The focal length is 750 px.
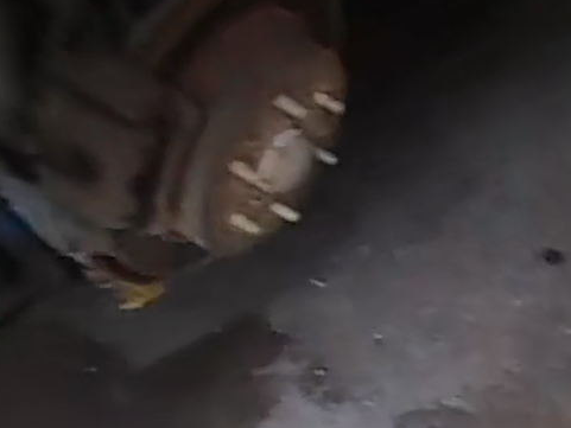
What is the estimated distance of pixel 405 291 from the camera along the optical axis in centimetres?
115.0

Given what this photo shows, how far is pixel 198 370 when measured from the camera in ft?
3.38

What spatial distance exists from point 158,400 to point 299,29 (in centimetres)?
54.5

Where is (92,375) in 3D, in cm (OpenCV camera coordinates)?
(-25.8, 21.5, 99.7)

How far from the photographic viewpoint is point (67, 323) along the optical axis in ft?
3.40

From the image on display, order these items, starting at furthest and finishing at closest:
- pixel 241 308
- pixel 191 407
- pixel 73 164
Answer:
pixel 241 308 → pixel 191 407 → pixel 73 164

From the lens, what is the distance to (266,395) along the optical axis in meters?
1.01

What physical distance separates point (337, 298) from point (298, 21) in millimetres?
551

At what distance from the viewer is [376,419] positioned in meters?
0.99

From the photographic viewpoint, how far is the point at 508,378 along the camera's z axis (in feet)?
3.47

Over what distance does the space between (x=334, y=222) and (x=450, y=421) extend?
13.62 inches

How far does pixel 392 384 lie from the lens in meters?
1.03

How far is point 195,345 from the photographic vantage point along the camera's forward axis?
3.458ft

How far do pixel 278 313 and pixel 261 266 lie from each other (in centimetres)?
7.9

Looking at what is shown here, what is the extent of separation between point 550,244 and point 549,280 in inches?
3.09

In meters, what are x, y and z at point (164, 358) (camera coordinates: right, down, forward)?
(-0.167, 0.199, 1.035)

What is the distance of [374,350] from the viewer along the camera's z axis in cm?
107.6

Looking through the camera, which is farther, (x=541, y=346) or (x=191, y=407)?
(x=541, y=346)

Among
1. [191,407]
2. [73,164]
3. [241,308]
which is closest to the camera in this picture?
[73,164]

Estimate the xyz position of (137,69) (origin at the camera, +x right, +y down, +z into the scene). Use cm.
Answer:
(-11.4, -11.1, 57.1)

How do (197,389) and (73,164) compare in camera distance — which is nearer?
(73,164)

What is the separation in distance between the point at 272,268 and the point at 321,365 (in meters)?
0.17

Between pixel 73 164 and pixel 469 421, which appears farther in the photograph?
pixel 469 421
